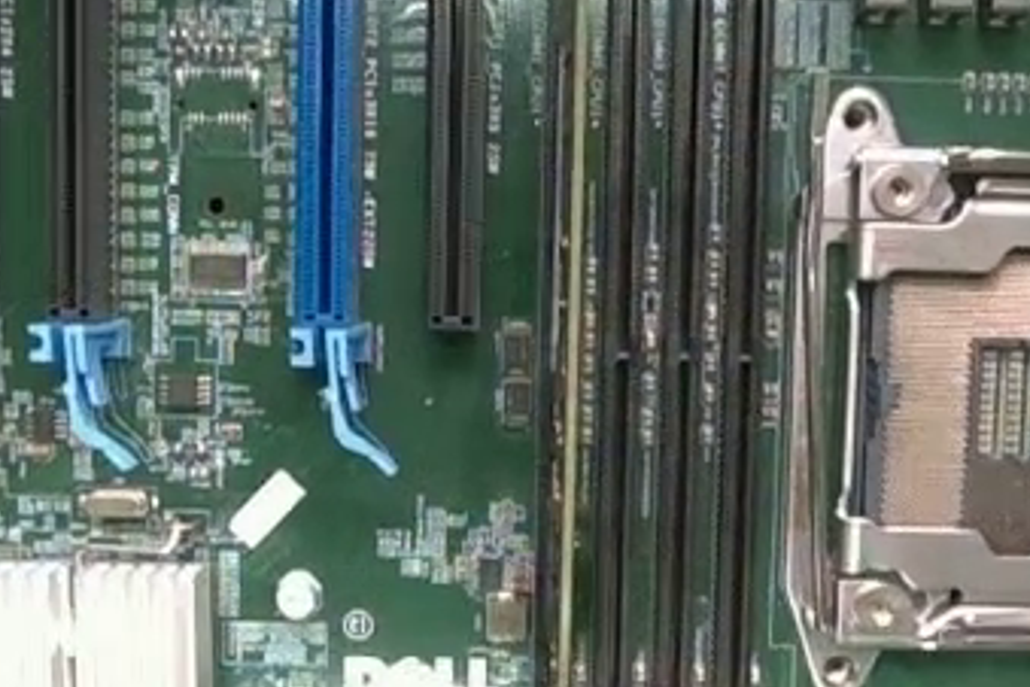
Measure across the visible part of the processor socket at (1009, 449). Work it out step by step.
True size ≈ 8.3 cm
Opposite edges: (1002, 649), (1020, 154)
Size in the image = √((1020 − 1002)² + (649 − 154)²) = 495 px
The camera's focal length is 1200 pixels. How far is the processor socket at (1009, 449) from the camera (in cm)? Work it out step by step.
Depth = focal length × true size / size in the image = 1200 × 8.3 / 495 = 20.1 cm
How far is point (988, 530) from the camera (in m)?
0.20
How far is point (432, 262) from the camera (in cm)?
19.7
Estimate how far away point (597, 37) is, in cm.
19.8
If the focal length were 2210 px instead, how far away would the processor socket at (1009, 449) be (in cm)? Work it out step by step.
Depth = focal length × true size / size in the image = 2210 × 8.3 / 495 = 37.1 cm
